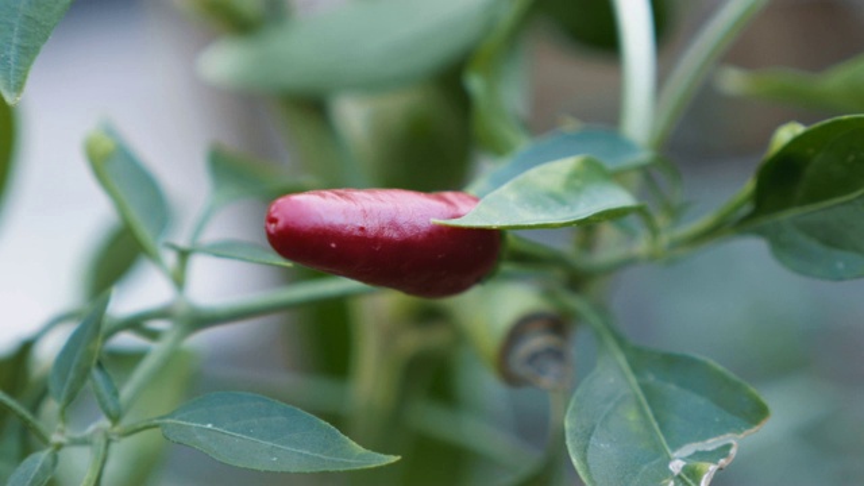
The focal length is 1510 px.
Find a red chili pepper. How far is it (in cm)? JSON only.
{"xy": [385, 238], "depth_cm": 19.5}
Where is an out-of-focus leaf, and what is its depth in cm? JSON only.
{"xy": [265, 435], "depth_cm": 19.3}
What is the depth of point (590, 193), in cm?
21.1
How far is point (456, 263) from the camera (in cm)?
20.5
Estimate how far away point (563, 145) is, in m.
0.236
